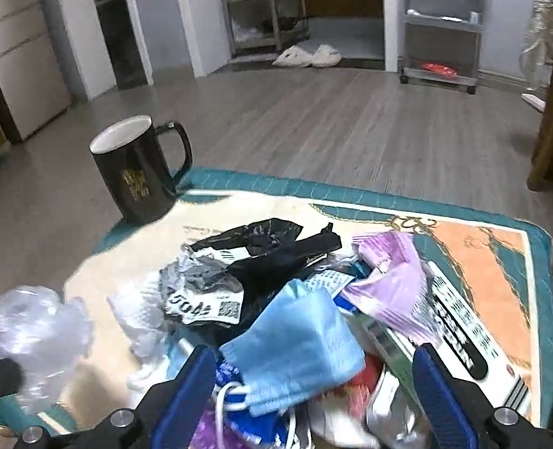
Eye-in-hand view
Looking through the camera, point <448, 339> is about 0.17 m away.
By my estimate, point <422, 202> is 0.35 m from the camera.
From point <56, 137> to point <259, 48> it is 1.49 m.
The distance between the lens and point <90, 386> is 0.24 m.
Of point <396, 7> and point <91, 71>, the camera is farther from point <91, 71>.
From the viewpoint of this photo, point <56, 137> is 1.82 m away.
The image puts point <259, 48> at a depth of 2.17 m.
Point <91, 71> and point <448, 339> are 3.02 m apart.
